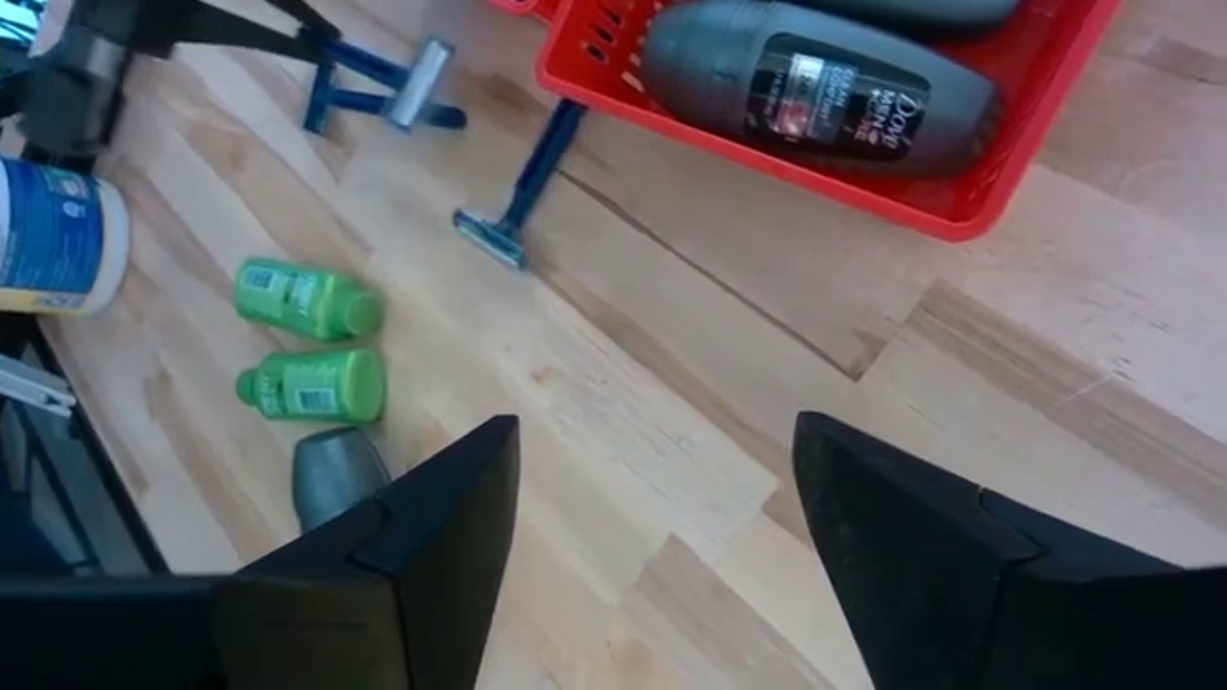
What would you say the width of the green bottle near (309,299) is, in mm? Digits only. 34
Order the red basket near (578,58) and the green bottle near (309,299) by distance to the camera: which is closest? red basket
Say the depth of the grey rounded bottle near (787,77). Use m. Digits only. 0.188
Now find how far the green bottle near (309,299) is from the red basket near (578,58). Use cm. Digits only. 18.8
